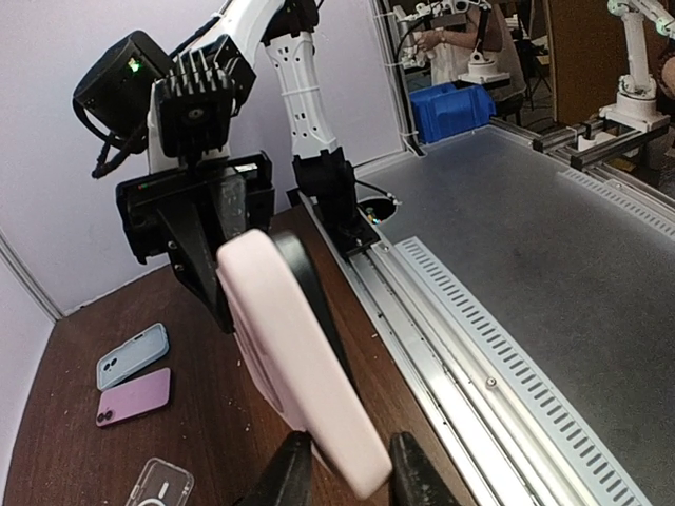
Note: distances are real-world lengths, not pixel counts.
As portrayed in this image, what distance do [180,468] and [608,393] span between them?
473mm

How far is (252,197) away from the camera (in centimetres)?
22.7

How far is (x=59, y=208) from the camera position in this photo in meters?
0.618

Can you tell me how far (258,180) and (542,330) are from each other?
338 millimetres

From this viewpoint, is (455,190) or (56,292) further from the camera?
(56,292)

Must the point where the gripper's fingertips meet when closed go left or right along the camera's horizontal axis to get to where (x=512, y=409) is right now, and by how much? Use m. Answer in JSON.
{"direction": "right", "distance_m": 0.161}

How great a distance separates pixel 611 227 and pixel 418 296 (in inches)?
13.04

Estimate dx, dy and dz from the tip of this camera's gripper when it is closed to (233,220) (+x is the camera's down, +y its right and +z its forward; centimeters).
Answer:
(-7.6, -6.3, 9.3)

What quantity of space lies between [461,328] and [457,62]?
1194 mm

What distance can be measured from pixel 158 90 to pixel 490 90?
132.4 cm

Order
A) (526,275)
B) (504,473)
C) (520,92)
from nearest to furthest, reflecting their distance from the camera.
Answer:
1. (504,473)
2. (526,275)
3. (520,92)

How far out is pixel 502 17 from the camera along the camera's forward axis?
38.49 inches

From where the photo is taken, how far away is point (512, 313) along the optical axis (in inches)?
15.40

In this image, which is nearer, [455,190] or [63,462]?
[63,462]

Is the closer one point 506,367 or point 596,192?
point 506,367

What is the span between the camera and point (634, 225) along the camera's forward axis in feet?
1.412

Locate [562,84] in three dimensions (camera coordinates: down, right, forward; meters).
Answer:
(-1.445, 1.740, 2.257)

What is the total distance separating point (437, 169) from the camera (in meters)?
0.713

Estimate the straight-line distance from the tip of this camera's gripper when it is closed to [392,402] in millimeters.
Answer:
278

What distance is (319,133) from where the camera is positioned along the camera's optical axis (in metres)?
0.502

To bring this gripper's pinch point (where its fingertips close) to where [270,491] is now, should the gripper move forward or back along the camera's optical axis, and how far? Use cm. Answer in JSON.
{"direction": "back", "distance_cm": 3.1}

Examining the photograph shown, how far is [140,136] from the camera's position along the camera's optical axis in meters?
0.210

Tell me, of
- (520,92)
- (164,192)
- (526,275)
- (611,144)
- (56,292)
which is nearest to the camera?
(164,192)

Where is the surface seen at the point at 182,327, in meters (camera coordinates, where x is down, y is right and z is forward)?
(0.105, -0.271, 0.538)

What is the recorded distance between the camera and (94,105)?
18.2 centimetres

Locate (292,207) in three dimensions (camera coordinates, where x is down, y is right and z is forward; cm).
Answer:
(-13.1, -12.6, 80.6)

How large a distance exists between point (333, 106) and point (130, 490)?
2.536 ft
